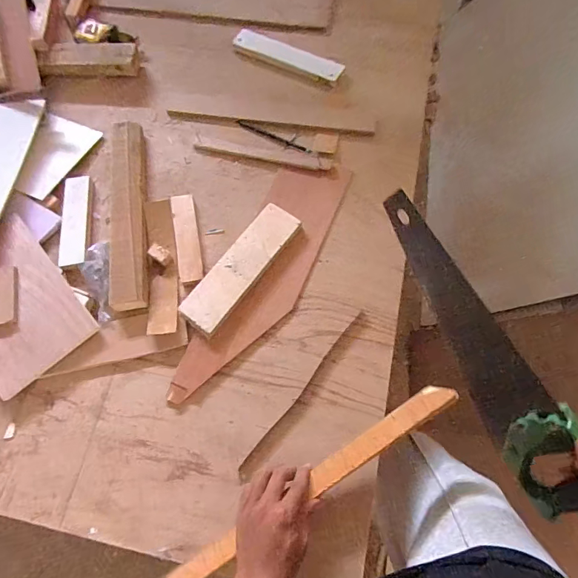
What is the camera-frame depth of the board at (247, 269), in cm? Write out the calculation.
Edge pixels: (287, 211), (191, 325)
Physical span parallel to the image plane ≈ 24.7 cm
Span in pixels = sqrt((287 - 191)^2 + (325 - 211)^2) = 149 px
Focal length ≈ 420 px
Depth = focal length * physical span / span in pixels = 420 * 24.7 / 149 = 69.6 cm
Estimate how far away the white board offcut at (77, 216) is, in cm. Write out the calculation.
Edge pixels: (80, 176), (72, 267)
Physical span parallel to the image plane ≈ 16.2 cm
Span in pixels = sqrt((80 - 72)^2 + (267 - 176)^2) = 91 px
Depth = focal length * physical span / span in pixels = 420 * 16.2 / 91 = 74.8 cm
